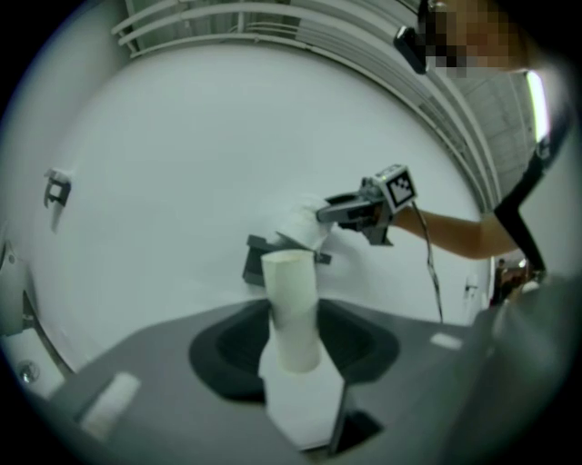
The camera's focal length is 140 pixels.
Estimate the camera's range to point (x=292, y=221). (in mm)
259 millimeters
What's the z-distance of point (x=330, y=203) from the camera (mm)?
295 millimeters
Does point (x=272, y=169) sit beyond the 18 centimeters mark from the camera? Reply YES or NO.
YES
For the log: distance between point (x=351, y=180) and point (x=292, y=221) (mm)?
291 millimeters
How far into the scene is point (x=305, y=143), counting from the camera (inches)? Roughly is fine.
16 inches
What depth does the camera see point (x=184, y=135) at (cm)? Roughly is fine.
32 centimeters
